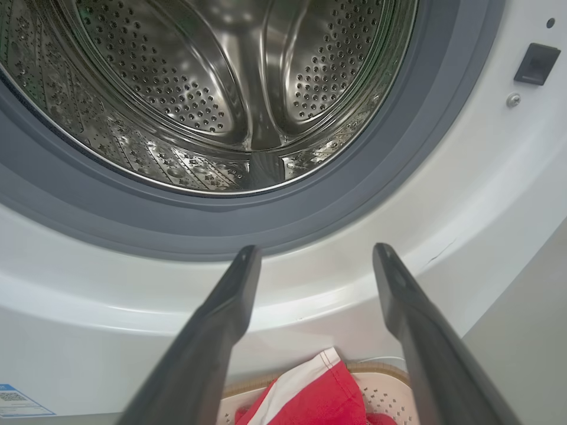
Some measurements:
Q1. Guess how far the perforated steel drum at (204, 88) is from the lens. In inches, please.
A1. roughly 19 inches

Q2. Guess how far the spot at (97, 189) is from the lens. In inches, please.
A2. roughly 10 inches

Q3. Guess how far the spot at (234, 382) is from the lens. In inches, please.
A3. roughly 13 inches

Q4. Guess how far the spot at (191, 196) is from the lens. In inches, please.
A4. roughly 12 inches

Q5. Guess how far the spot at (507, 118) is from the lens. In inches, please.
A5. roughly 7 inches

Q6. Guess how far the spot at (534, 85) is from the lens. In inches, please.
A6. roughly 6 inches

Q7. How far back from the lens is the spot at (258, 108), in inches?
A7. roughly 20 inches

